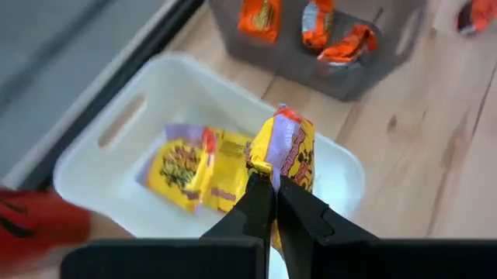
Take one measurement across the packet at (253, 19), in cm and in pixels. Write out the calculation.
True size ≈ 5.0 cm
Endpoints: (239, 19), (280, 21)
Size in pixels = sqrt((280 - 239)^2 + (21 - 19)^2) = 41 px
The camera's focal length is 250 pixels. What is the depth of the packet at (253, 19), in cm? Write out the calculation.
Distance = focal length * true size / size in pixels = 250 * 5.0 / 41 = 30.5 cm
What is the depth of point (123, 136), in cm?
22.0
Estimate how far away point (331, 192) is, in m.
0.215
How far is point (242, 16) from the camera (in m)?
0.294
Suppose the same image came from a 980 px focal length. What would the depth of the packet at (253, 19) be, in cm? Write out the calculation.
Distance = focal length * true size / size in pixels = 980 * 5.0 / 41 = 119.5 cm
